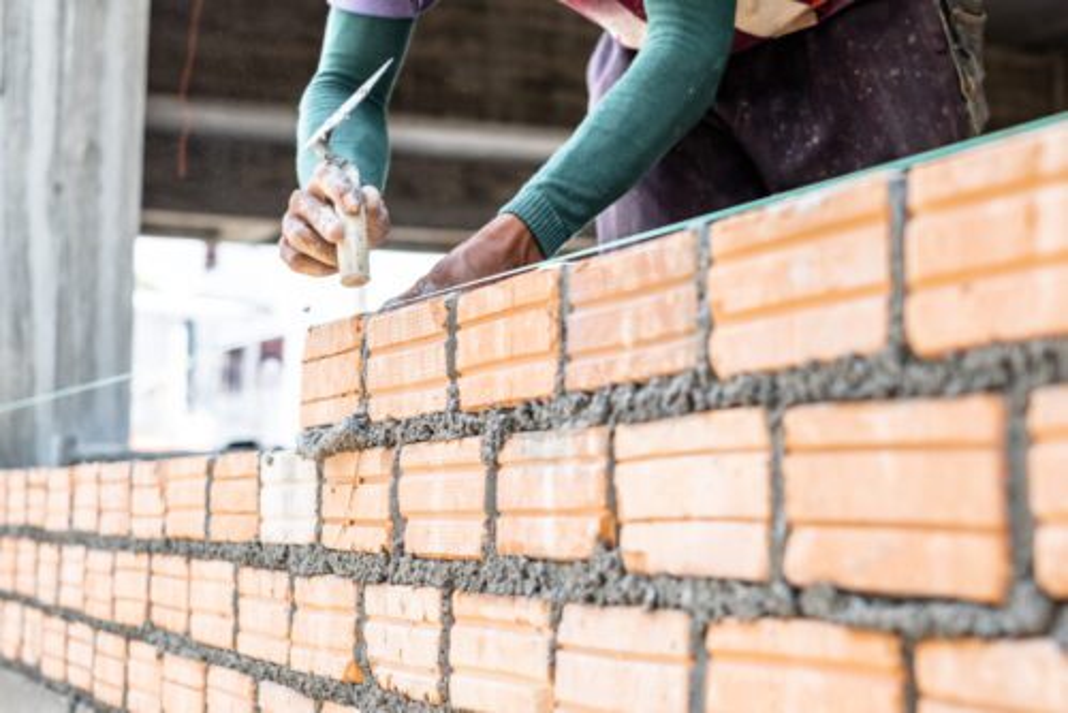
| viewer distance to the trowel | 213 centimeters |
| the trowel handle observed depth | 213 centimeters |
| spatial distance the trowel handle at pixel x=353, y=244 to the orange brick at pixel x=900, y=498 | 76 centimeters |
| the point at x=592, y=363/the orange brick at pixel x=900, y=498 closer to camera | the orange brick at pixel x=900, y=498 |
